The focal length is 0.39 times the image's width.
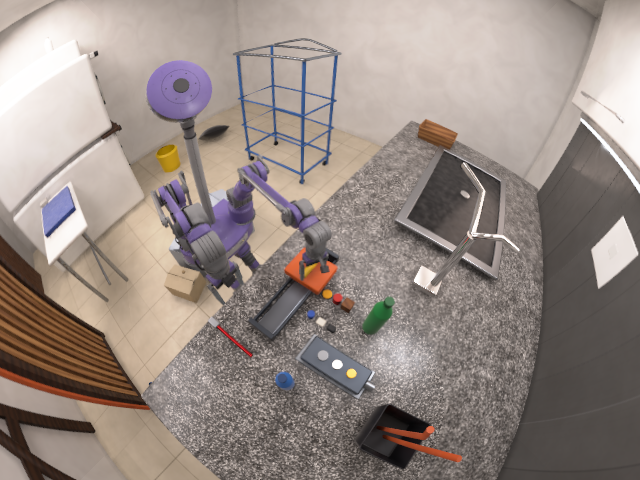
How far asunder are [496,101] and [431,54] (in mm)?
952

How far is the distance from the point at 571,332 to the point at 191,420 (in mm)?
1667

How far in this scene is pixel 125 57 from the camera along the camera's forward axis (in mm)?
2025

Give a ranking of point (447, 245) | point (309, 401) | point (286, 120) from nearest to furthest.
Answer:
point (309, 401) < point (447, 245) < point (286, 120)

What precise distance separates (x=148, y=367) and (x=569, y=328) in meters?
2.763

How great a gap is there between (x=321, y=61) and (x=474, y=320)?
147.70 inches

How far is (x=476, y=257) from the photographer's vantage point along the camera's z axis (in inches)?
45.99

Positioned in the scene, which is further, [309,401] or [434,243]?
[434,243]

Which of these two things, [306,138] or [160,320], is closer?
[160,320]

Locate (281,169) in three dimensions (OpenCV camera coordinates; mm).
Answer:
(-487, -892, 3028)

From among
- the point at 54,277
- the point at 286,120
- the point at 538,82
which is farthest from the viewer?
the point at 286,120

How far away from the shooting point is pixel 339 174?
301.9cm

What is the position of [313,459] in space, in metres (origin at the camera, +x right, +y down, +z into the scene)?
(-0.023, 0.775, 0.634)

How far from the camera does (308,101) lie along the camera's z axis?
3.705 m

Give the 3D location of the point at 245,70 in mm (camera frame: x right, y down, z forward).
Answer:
(-1446, -3290, 3887)

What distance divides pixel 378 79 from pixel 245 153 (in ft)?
6.944

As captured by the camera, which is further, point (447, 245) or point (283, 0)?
point (283, 0)

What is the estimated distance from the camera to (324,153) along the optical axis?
10.826 feet

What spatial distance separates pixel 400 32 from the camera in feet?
7.110

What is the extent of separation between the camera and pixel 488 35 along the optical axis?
1.592 meters

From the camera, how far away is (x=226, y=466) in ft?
1.909

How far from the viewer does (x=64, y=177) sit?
59.30 inches

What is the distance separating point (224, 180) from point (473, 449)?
330.0 cm
